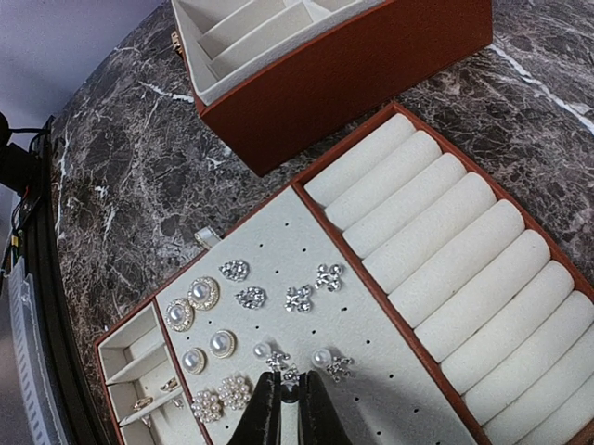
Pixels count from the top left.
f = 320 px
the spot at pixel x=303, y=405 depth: 3 inches
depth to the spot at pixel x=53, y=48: 17 inches
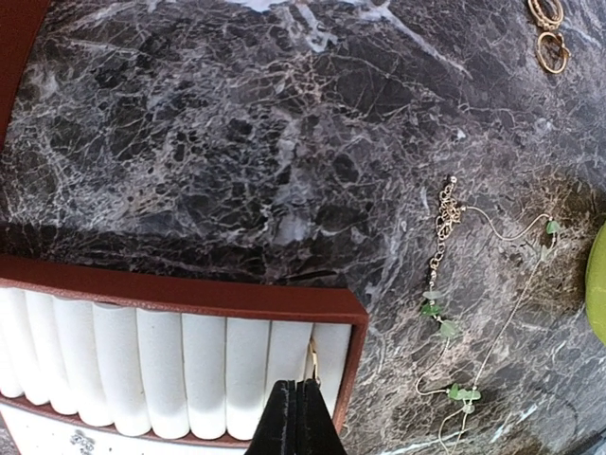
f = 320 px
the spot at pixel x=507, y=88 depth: 5 inches
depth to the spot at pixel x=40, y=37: 3 inches
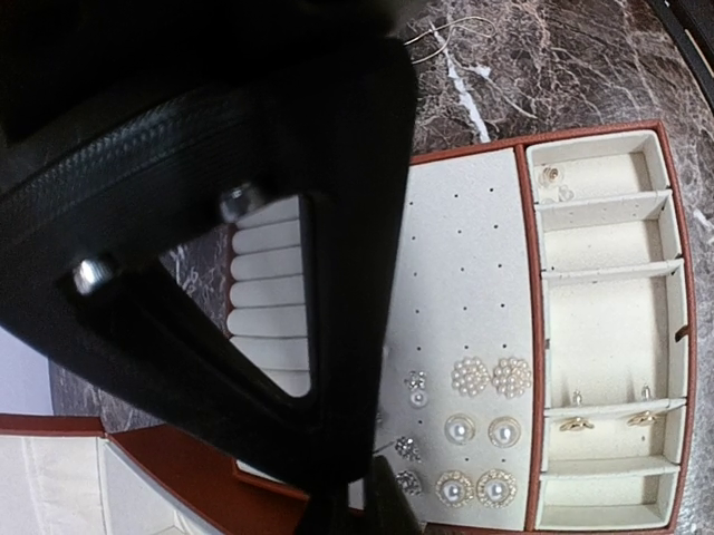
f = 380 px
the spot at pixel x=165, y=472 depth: 7 inches
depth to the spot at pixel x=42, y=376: 17 inches
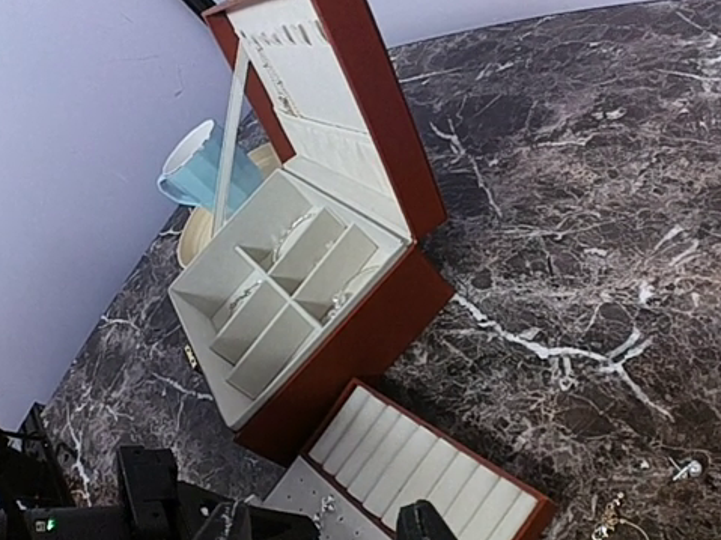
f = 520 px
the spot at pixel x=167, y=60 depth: 31 inches
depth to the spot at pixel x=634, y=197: 12 inches
